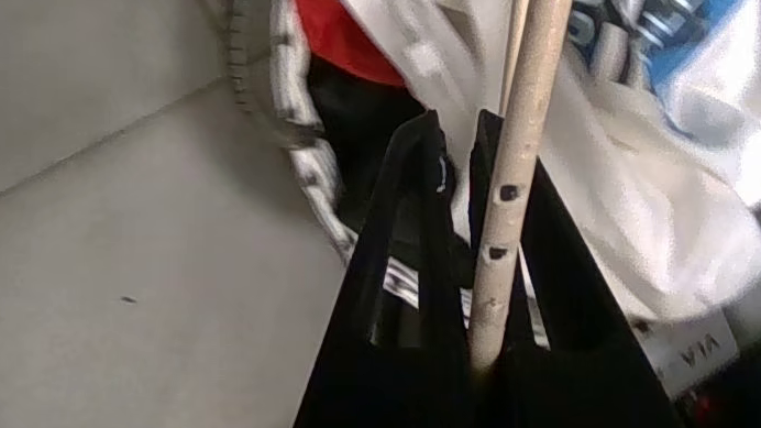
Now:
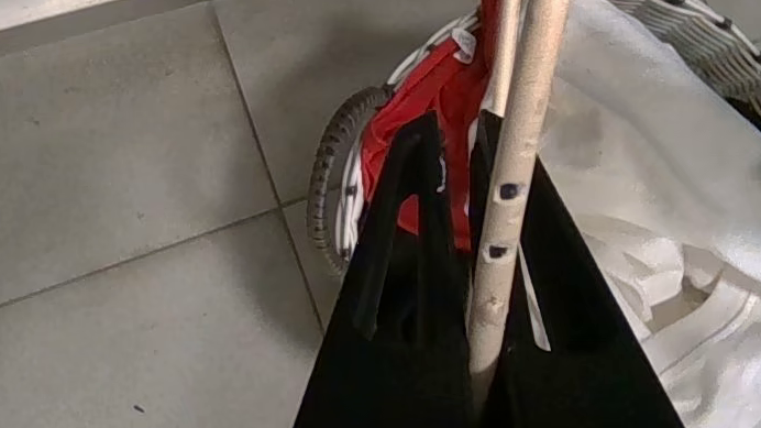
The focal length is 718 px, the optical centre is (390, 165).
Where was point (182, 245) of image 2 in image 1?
[139, 126]
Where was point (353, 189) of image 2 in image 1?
[286, 38]
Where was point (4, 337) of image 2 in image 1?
out of view
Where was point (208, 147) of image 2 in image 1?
[147, 14]
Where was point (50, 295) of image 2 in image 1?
[8, 198]
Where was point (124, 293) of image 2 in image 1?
[88, 184]
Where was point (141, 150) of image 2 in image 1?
[72, 26]
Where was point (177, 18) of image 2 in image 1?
out of view
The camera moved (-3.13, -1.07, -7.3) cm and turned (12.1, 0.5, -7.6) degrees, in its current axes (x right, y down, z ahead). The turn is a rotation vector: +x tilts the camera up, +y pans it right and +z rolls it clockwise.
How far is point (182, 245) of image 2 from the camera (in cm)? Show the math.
In image 1: (139, 126)
Lens distortion: small
Without the rotation = (139, 126) rotated by (-12.1, -0.5, 7.6) degrees = (128, 244)
Parallax in x = 128 - 182 = -54 px
Pixels from centre = 128 - 390 = -262 px
Depth = (focal length × move right - pixels from centre × move ahead) / parallax = (718 × (-3.13) - (-262) × (-7.3)) / (-54) = (-2247.34 - 1912.6) / (-54) = -4159.94 / (-54) = 77.0 cm
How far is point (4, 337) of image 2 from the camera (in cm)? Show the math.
In image 1: out of view, so can't triangulate
Estimated depth ≈ 73.3 cm
